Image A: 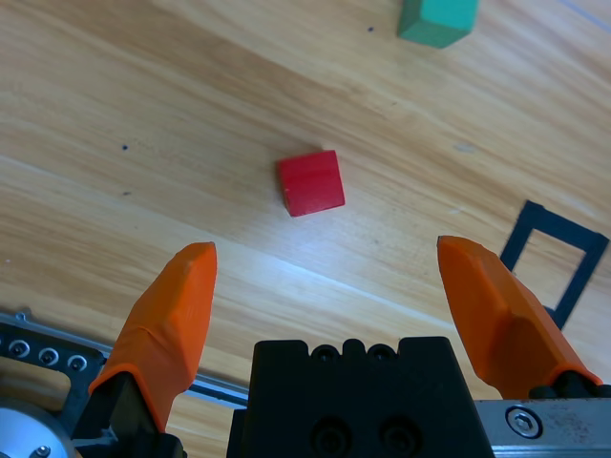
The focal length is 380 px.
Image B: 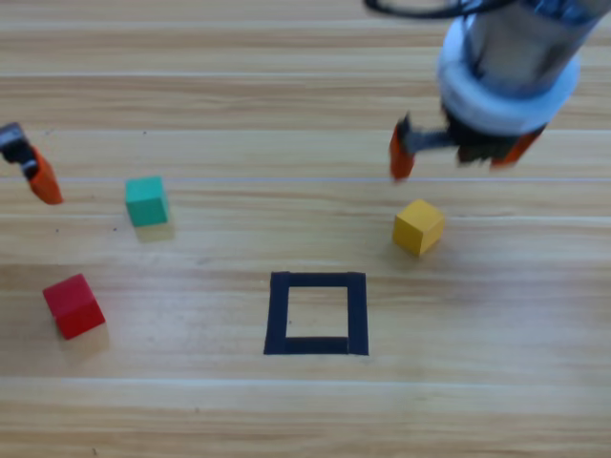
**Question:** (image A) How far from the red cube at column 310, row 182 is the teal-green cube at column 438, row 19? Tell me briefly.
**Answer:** approx 6 inches

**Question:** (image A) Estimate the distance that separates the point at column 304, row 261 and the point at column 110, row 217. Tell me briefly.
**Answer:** Just about 6 inches.

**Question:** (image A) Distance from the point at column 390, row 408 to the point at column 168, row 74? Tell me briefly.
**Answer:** Roughly 11 inches.

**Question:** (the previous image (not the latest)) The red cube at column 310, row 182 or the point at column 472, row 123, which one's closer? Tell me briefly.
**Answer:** The red cube at column 310, row 182, it seems.

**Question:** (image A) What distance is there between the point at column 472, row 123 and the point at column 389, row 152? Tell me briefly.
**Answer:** They're about 3 inches apart.

